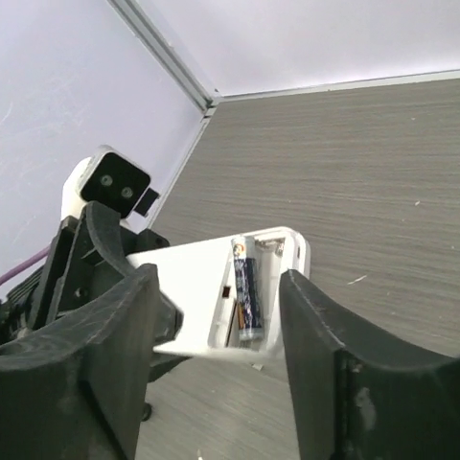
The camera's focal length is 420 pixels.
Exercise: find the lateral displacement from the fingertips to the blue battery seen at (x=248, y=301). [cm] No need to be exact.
Right by 1 centimeter.
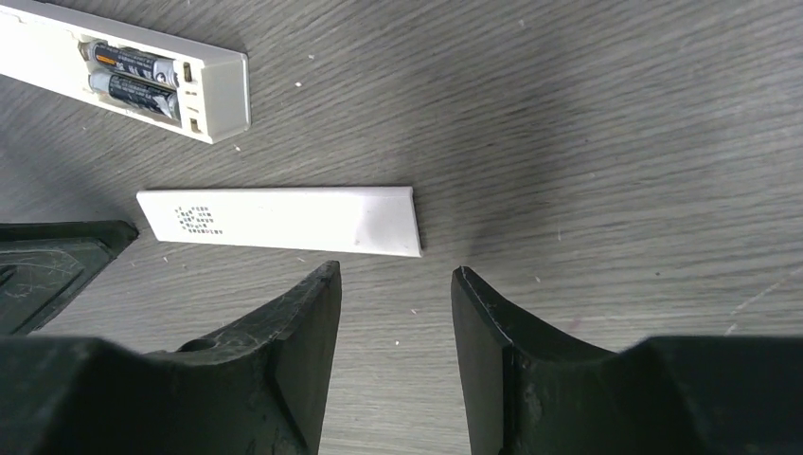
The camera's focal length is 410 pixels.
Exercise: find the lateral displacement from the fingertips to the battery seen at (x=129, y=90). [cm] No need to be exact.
Left by 10 centimeters.
